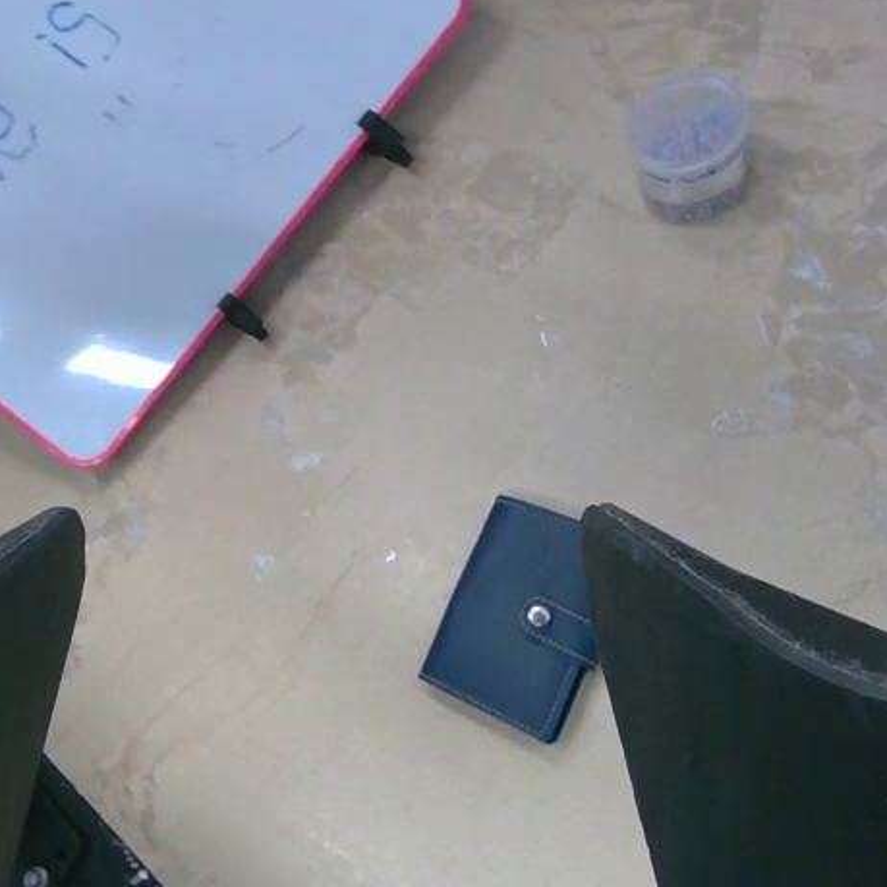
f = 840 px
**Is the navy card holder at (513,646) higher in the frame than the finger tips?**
No.

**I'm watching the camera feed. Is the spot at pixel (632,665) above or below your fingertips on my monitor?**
The spot at pixel (632,665) appears below the fingertips in the photo.

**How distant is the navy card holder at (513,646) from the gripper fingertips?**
The fingertips are 28.9 centimetres from the navy card holder at (513,646).

